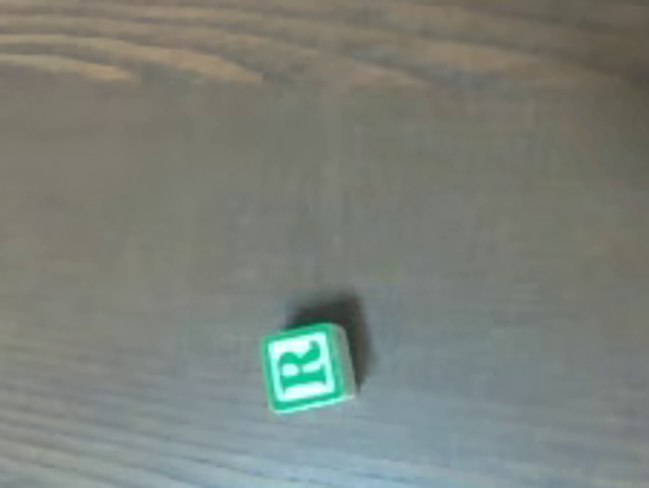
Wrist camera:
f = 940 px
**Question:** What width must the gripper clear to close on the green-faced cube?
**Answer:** 3.5 cm.

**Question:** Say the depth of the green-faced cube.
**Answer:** 36.3 cm.

